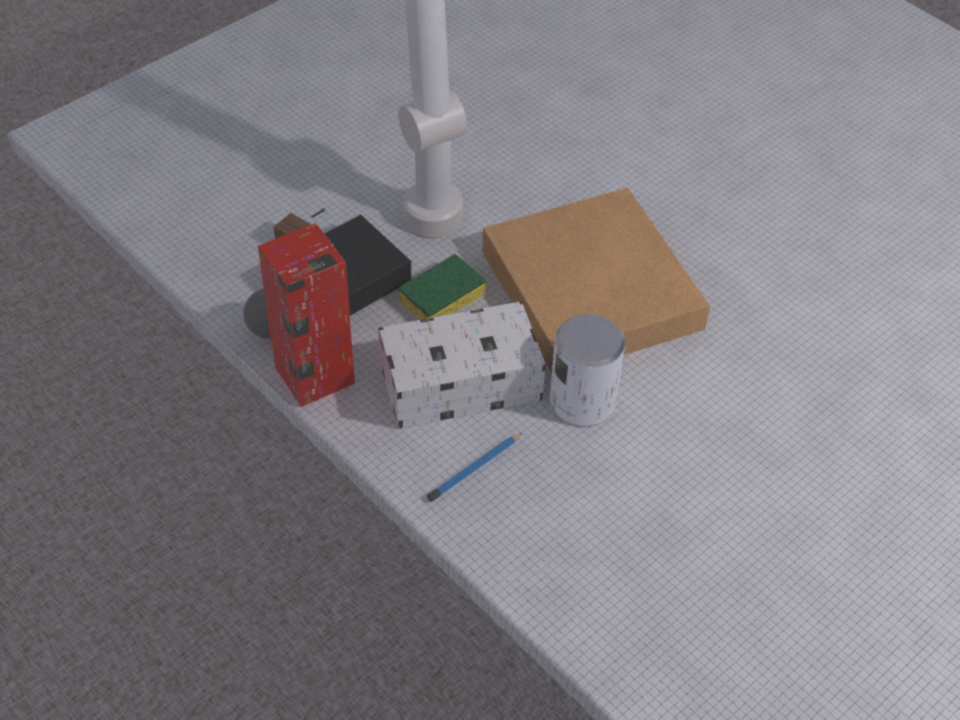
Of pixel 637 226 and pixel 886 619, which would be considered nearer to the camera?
pixel 886 619

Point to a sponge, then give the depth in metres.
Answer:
(442, 289), 1.641 metres

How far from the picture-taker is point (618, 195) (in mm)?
1725

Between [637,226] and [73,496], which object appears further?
[73,496]

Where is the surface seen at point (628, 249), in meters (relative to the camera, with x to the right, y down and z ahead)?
(0.176, -0.131, 1.666)

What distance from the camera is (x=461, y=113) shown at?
1.617 metres

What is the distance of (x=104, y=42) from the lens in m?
3.216

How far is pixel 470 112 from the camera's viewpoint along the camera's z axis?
1885 millimetres

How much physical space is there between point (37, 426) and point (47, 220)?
20.78 inches

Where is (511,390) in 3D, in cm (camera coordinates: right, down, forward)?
(3.4, 3.3, 154.2)

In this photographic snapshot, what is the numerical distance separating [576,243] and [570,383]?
240 mm

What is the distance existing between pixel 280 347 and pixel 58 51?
194.3 centimetres

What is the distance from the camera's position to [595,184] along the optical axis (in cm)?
179.9

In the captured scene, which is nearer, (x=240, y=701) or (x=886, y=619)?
(x=886, y=619)

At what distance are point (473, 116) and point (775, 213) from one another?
42.0 centimetres

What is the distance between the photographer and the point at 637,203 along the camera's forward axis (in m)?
1.717

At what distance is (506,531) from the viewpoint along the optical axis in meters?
1.459

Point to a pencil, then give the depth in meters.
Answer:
[472, 468], 1.499 meters

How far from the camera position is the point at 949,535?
146.7 cm
